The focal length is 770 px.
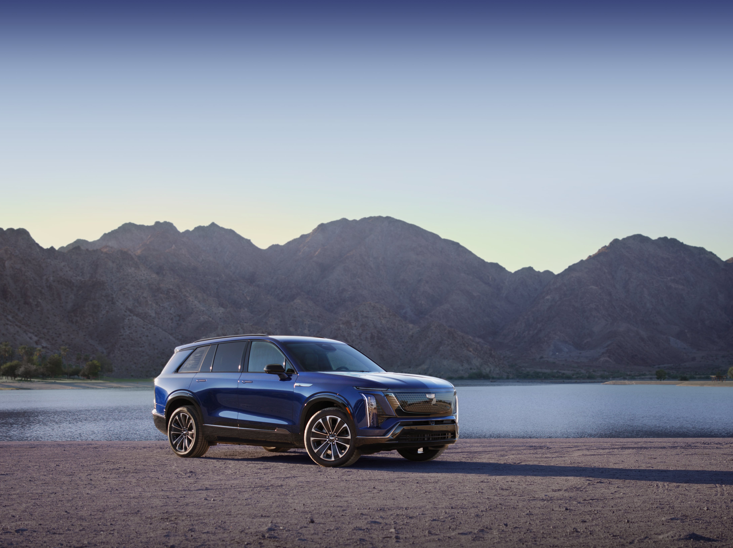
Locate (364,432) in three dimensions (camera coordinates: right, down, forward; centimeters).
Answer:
(-2, 238, 1153)

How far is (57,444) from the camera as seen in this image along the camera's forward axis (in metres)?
16.5

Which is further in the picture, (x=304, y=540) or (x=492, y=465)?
(x=492, y=465)

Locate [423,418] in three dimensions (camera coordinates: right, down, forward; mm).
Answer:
(886, 2248, 11987)

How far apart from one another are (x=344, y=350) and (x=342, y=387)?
78.7 inches

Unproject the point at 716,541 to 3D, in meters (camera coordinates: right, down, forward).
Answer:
(3.11, 2.37, 6.81)

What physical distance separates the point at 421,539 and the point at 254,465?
607 cm

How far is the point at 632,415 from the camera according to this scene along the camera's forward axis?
41834mm

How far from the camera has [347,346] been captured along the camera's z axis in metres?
13.8

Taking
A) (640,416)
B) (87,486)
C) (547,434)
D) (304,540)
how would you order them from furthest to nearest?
1. (640,416)
2. (547,434)
3. (87,486)
4. (304,540)

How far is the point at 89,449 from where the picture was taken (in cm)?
1515

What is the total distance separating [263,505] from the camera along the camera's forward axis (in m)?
8.56

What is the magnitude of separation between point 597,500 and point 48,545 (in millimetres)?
5868

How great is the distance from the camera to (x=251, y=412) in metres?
12.7

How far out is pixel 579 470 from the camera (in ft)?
38.3

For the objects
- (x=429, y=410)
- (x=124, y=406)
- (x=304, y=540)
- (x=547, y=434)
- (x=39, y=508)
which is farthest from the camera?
(x=124, y=406)

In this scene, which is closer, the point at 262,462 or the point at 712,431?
the point at 262,462

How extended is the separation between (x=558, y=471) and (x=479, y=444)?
535 cm

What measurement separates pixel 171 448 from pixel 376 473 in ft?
15.0

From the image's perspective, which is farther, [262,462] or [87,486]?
[262,462]

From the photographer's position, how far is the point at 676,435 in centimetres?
2665

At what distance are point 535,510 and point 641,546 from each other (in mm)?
1748

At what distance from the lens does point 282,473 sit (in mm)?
11272
